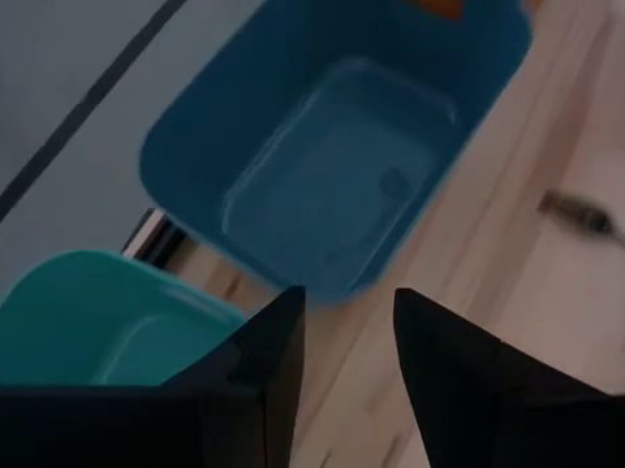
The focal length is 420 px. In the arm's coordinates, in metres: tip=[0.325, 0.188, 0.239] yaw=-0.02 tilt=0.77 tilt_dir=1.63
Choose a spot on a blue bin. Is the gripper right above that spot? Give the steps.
Blue bin: at (330, 182)
Going straight down, the gripper lands at: (359, 388)
Gap right in the image ~ -0.020 m
Gap up in the image ~ 0.178 m
Image right, in the arm's axes = (cos(yaw), sin(yaw)) = (cos(-0.02), sin(-0.02)) = (1.000, -0.020)
Image up, in the arm's axes = (-sin(yaw), cos(yaw)) = (0.020, 1.000)
Move = gap right * image right + gap up * image up = -0.020 * (1.000, -0.020) + 0.178 * (0.020, 1.000) = (-0.016, 0.178) m
Goal = tip + move = (0.325, 0.188) + (-0.016, 0.178) = (0.309, 0.366) m
Length of the move = sqrt((-0.016)**2 + 0.178**2) = 0.179 m
Lined up (within 0.02 m)? 0.179 >= 0.02, so no
